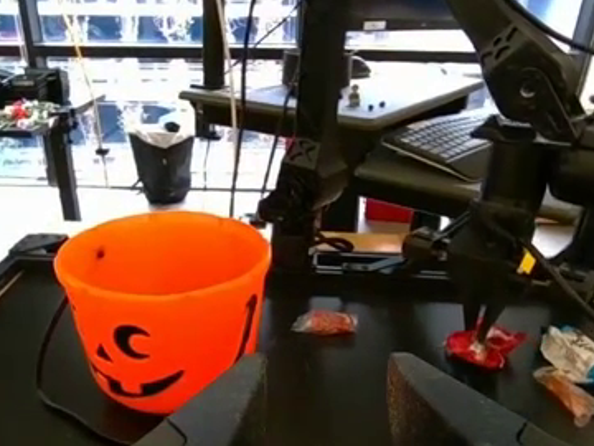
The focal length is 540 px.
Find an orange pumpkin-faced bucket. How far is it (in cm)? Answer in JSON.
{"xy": [162, 273], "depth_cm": 53.5}
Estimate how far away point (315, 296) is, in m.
0.653
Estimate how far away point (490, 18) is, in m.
0.454
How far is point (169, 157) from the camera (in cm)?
309.4
